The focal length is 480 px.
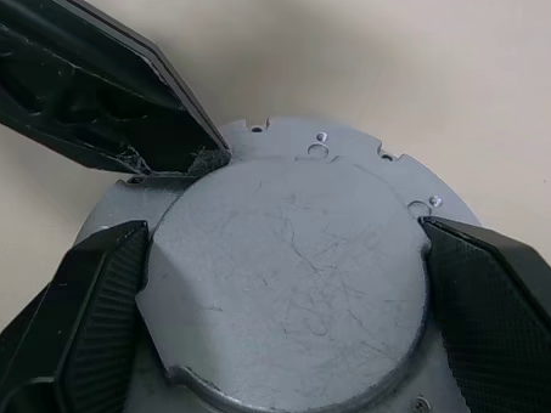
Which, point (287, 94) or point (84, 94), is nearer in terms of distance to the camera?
point (84, 94)

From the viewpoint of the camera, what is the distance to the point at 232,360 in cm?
8.1

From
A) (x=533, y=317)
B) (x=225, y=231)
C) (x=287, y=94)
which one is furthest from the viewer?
(x=287, y=94)

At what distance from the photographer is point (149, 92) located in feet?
0.28

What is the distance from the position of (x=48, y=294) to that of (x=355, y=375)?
0.05 metres

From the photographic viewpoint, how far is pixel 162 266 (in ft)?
0.29

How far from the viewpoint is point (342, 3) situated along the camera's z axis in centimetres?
19.3

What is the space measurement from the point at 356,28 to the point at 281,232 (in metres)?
0.12

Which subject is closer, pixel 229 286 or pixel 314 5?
pixel 229 286

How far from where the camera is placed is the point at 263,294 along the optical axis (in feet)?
0.29

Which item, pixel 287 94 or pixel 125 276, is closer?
pixel 125 276

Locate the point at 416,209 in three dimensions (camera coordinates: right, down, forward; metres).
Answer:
(0.031, 0.001, 0.107)

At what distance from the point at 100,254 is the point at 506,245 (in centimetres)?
6.4

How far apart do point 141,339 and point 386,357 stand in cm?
4.3

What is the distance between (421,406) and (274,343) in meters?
0.03

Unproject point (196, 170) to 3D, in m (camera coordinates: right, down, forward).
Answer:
(-0.017, -0.008, 0.101)

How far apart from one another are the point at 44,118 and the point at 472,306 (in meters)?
0.08

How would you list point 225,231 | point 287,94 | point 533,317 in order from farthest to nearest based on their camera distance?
point 287,94, point 225,231, point 533,317

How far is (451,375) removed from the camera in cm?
8.7

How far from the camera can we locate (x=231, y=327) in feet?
0.28

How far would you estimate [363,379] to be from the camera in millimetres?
81

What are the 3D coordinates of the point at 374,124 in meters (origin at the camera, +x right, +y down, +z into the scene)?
(0.033, -0.028, 0.163)

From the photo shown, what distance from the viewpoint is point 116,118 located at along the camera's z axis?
88mm
